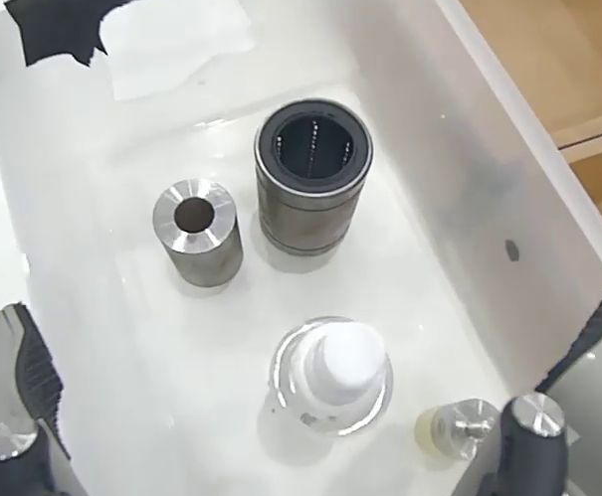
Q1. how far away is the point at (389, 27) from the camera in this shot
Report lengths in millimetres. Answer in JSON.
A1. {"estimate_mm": 249}

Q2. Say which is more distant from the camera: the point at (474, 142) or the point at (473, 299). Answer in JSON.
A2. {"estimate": "point at (473, 299)"}

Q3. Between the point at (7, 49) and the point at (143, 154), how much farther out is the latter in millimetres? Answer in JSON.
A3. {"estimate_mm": 84}

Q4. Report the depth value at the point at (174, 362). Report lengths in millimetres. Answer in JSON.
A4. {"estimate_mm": 239}

